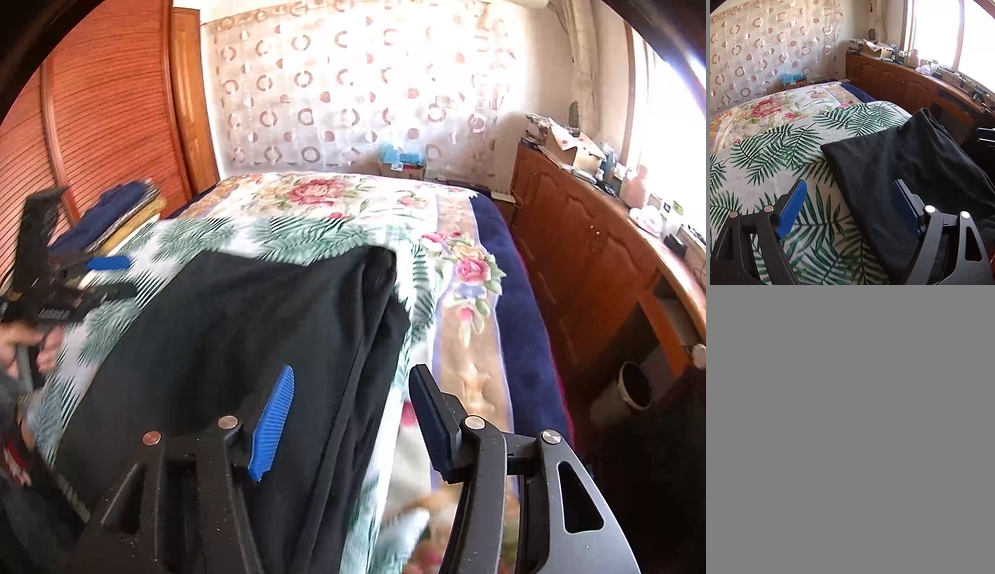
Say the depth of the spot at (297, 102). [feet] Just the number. 5.2
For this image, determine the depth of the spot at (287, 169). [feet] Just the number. 6.5
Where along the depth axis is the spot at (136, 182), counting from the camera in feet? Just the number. 1.2
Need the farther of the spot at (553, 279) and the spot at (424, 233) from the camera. spot at (553, 279)
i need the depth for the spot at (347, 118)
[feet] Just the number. 5.4
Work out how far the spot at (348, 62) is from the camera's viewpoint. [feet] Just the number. 4.4
